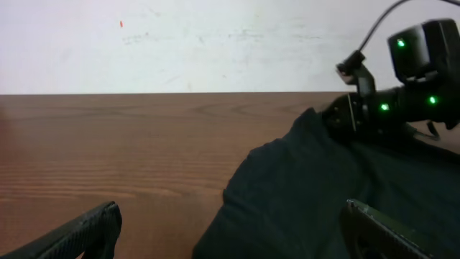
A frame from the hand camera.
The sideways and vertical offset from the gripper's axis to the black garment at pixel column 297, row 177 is 10 cm to the right and 14 cm down.
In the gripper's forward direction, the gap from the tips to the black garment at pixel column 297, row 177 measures 21 cm.
